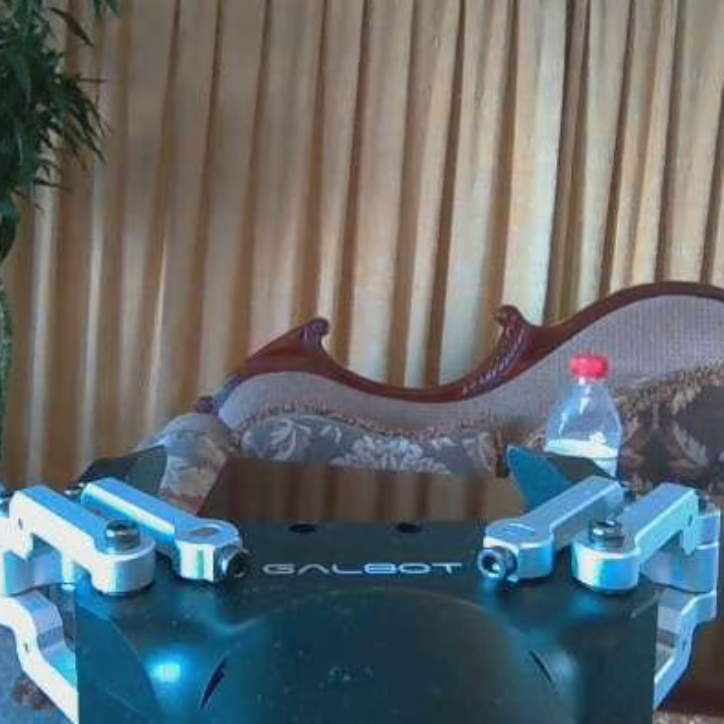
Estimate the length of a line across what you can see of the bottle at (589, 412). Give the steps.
Physical size ≈ 5.5 cm
Opposite edges: (556, 407), (619, 417)
Size in pixels = √((619 - 556)² + (417 - 407)²) = 64 px
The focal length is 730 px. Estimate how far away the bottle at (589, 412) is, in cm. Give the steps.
Distance from the camera = focal length · physical size / size in pixels = 730 · 5.5 / 64 = 62.7 cm
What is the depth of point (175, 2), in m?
2.649
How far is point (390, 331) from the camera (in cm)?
267.8
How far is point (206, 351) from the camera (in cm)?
273.1
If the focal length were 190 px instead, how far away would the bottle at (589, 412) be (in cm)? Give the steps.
Distance from the camera = focal length · physical size / size in pixels = 190 · 5.5 / 64 = 16.3 cm
